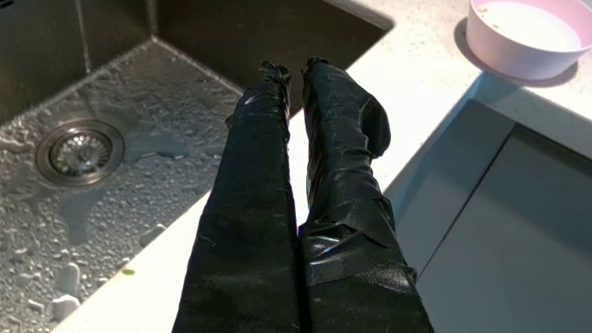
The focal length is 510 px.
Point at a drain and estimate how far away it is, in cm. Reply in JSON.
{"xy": [81, 148], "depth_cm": 67.9}
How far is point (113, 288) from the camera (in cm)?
32.6
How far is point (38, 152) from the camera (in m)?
0.668
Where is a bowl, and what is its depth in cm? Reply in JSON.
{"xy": [535, 27], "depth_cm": 51.0}
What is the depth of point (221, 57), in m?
0.757
